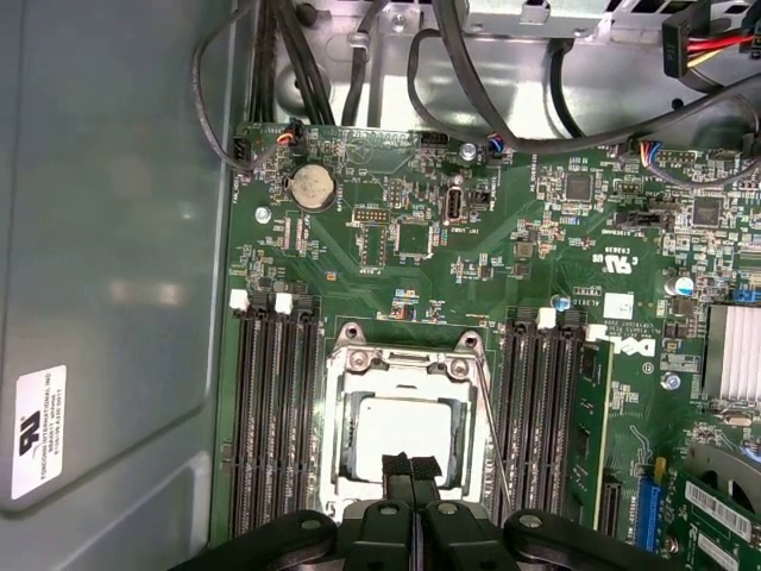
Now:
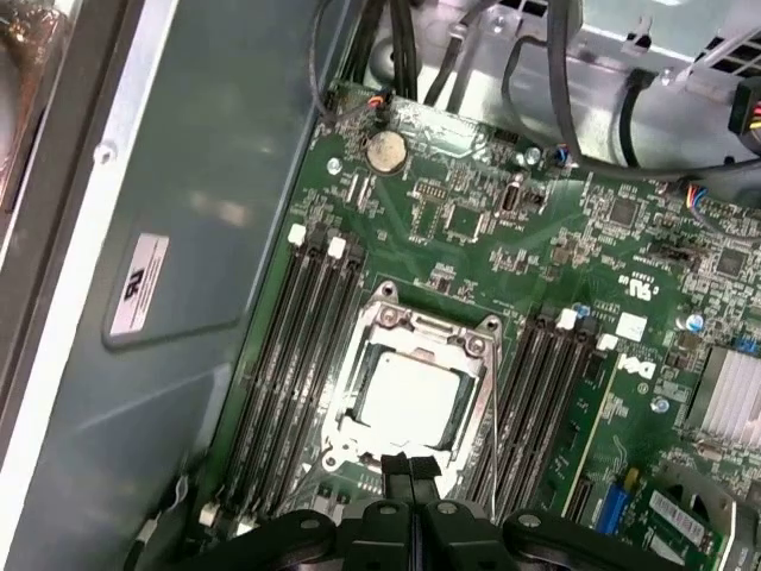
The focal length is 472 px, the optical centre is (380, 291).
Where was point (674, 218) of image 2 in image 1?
[634, 179]
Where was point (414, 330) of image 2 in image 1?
[389, 367]
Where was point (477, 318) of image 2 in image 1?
[453, 337]
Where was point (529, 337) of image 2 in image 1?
[513, 345]
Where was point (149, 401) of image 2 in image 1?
[104, 536]
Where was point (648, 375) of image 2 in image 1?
[650, 352]
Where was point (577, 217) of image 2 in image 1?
[531, 204]
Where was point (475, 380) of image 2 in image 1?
[467, 404]
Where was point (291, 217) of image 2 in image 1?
[232, 279]
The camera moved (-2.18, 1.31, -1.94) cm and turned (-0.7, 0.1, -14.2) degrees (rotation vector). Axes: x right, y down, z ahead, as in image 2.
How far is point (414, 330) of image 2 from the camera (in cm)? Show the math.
Same point in image 1: (389, 367)
Lens distortion: small
Corrected for the turn = (389, 367) rotated by (0.7, -0.1, 14.2) degrees = (370, 361)
Disparity in x = 370 − 414 = -44 px
Pixels from centre = 370 − 380 = -10 px
Depth = (focal length × move right − pixels from centre × move ahead) ÷ disparity = (472 × (-2.18) − (-10) × (-1.94)) ÷ (-44) = (-1028.96 − 19.4) ÷ (-44) = -1048.36 ÷ (-44) = 23.8 cm
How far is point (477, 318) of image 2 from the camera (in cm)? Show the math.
Same point in image 1: (453, 337)
Lens distortion: small
Corrected for the turn = (453, 337) rotated by (0.7, -0.1, 14.2) degrees = (439, 348)
Disparity in x = 439 − 477 = -38 px
Pixels from centre = 439 − 380 = 59 px
Depth = (focal length × move right − pixels from centre × move ahead) ÷ disparity = (472 × (-2.18) − 59 × (-1.94)) ÷ (-38) = (-1028.96 − (-114.46)) ÷ (-38) = -914.5 ÷ (-38) = 24.1 cm
